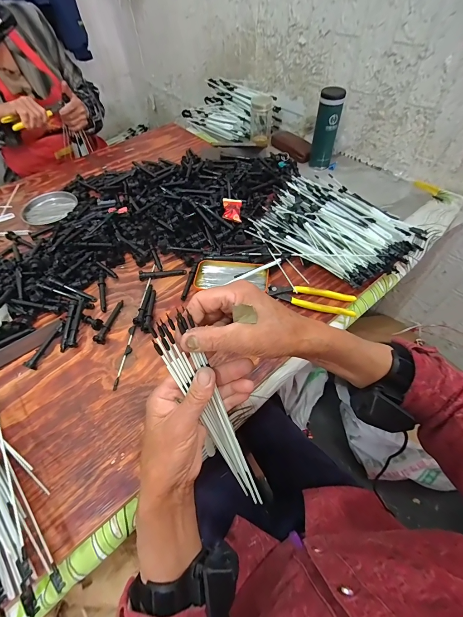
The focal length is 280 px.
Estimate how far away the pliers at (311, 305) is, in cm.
53.3
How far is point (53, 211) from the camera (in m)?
0.720
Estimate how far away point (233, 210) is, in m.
0.649
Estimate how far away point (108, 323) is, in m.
0.506
